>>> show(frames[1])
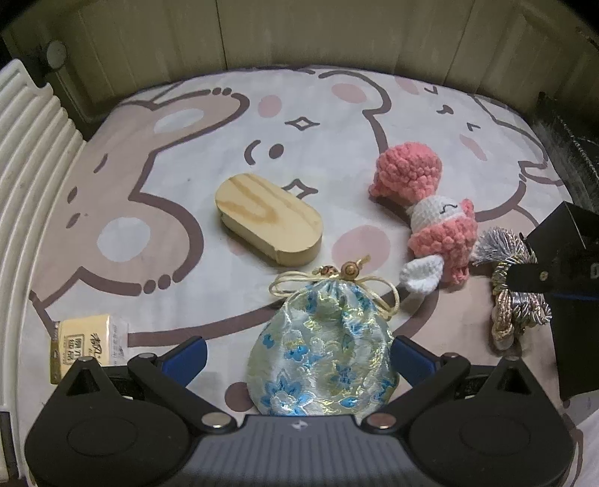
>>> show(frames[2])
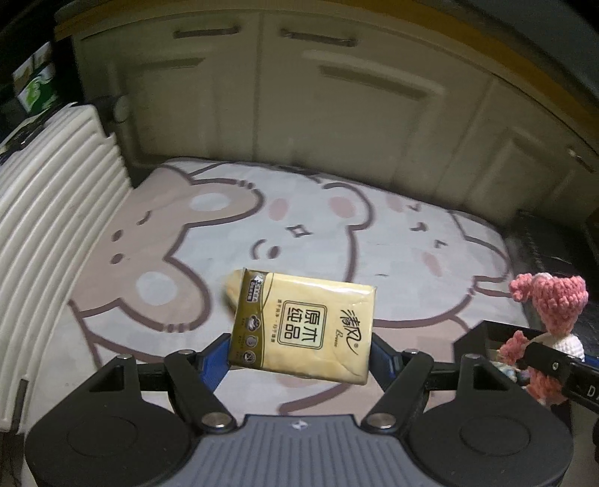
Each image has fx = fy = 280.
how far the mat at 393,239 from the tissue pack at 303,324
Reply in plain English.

About 337 millimeters.

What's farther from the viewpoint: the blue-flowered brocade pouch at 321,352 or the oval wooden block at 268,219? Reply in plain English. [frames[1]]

I'd go with the oval wooden block.

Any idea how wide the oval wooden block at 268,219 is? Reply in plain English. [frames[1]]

About 48 millimeters across.

